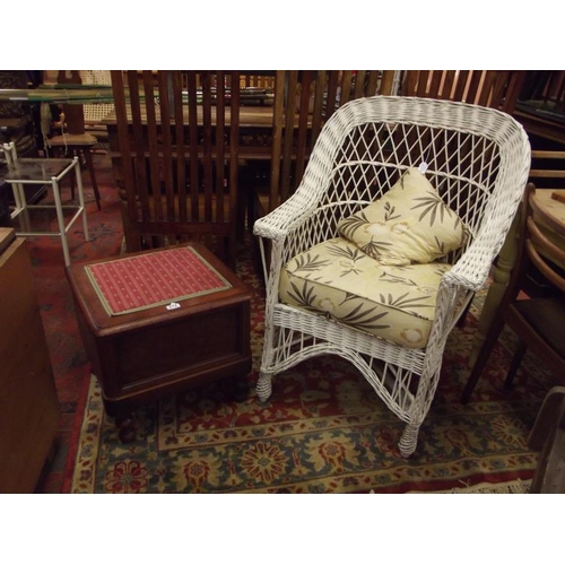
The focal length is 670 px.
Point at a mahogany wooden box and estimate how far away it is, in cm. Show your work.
Pixel: (157, 327)
Endpoints: (80, 327), (248, 322)
Apparent span = √((248 - 80)² + (327 - 322)²) = 168 px
Real span ≈ 45.8 cm
Distance = focal length × real span / apparent span = 670 × 45.8 / 168 = 182.7 cm
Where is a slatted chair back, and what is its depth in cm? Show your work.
Pixel: (180, 156)
Endpoints: (171, 72), (187, 240)
Apparent span = √((187 - 171)² + (240 - 72)²) = 169 px
Real span ≈ 59.1 cm
Distance = focal length × real span / apparent span = 670 × 59.1 / 169 = 234.3 cm
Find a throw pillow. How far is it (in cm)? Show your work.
Pixel: (406, 224)
Endpoints: (339, 231), (460, 219)
Apparent span = √((460 - 339)² + (231 - 219)²) = 122 px
Real span ≈ 36.4 cm
Distance = focal length × real span / apparent span = 670 × 36.4 / 122 = 199.9 cm
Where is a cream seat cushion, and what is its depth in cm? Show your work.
Pixel: (365, 292)
Endpoints: (284, 269), (433, 310)
Apparent span = √((433 - 284)² + (310 - 269)²) = 155 px
Real span ≈ 42.6 cm
Distance = focal length × real span / apparent span = 670 × 42.6 / 155 = 184.1 cm
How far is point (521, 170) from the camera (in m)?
1.82
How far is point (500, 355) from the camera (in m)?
2.33
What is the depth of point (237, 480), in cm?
180.8
